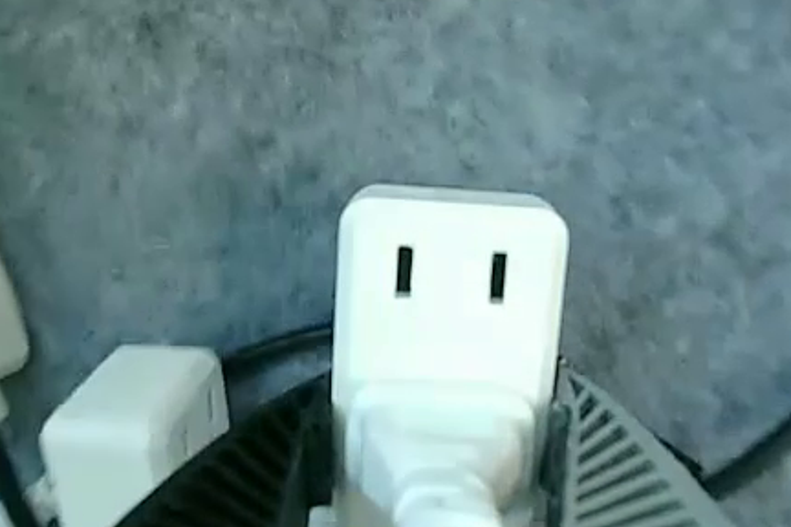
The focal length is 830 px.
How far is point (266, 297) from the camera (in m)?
0.16
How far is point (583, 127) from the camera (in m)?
0.14
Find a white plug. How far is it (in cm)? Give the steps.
Location: (451, 273)
Endpoints: (331, 382), (550, 396)
Apparent size = √((550 - 331)² + (396 - 382)²) = 219 px
Actual size ≈ 3.2 cm
Distance from the camera = focal length × actual size / apparent size = 830 × 3.2 / 219 = 12.1 cm
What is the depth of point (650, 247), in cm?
14.1
